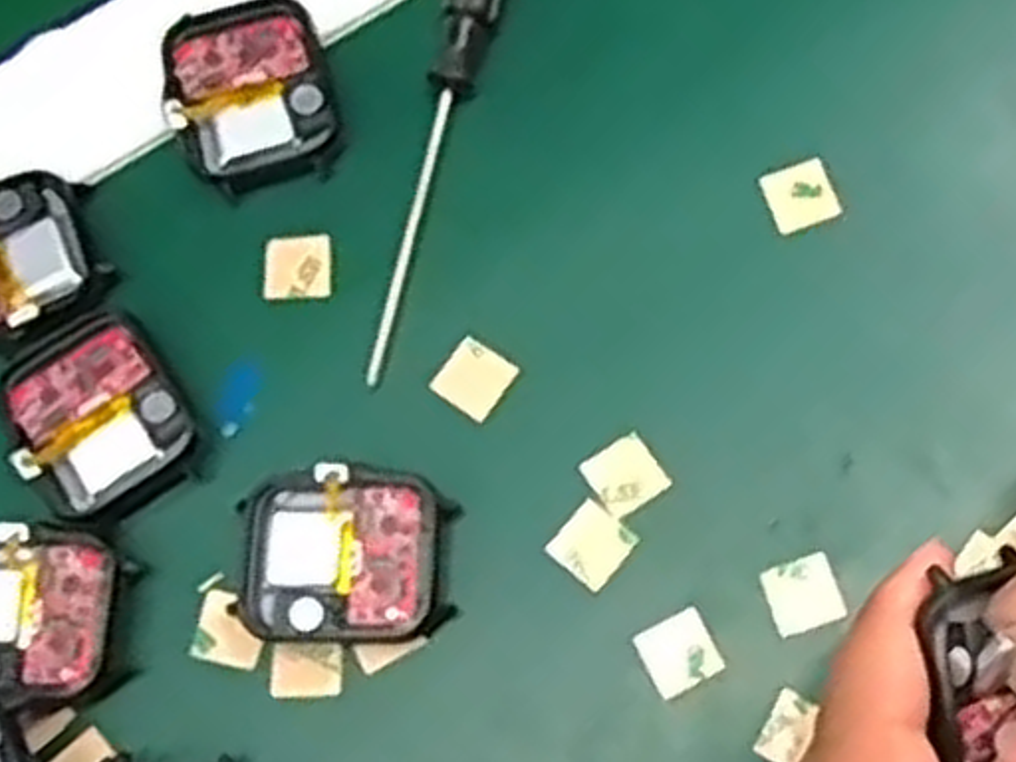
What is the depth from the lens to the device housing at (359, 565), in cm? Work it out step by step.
Edge pixels: (242, 555), (442, 553)
Actual size parallel to the image plane ~ 4.4 cm
Size in the image = sqrt((442 - 242)**2 + (555 - 553)**2) = 200 px
Focal length ~ 1430 px
Distance = focal length * actual size / size in the image = 1430 * 4.4 / 200 = 31.5 cm
